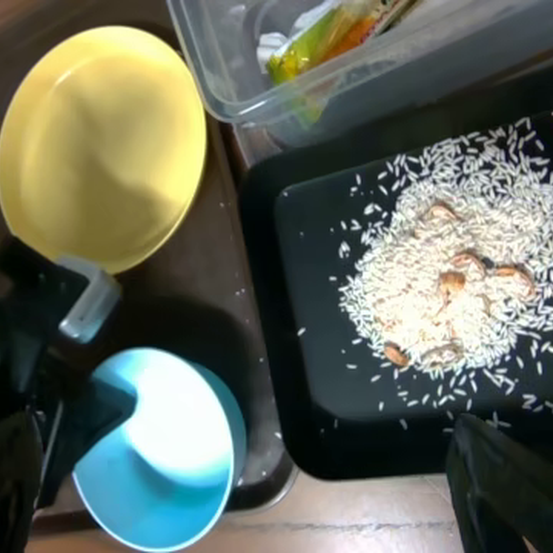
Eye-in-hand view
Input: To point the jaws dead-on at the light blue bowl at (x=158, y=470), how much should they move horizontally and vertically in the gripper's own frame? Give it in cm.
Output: 5.5cm to the left and 19.3cm down
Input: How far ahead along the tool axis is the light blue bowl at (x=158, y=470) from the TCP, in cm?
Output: about 18.2cm
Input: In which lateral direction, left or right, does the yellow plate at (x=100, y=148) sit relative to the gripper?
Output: left
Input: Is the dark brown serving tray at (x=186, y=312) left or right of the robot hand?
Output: left
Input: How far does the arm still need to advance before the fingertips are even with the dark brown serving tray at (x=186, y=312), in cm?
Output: about 23.5cm
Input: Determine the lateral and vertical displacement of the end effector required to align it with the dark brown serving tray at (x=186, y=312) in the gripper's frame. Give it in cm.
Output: 3.8cm to the left and 9.8cm down
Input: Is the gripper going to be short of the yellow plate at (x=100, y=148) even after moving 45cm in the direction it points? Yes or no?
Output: no
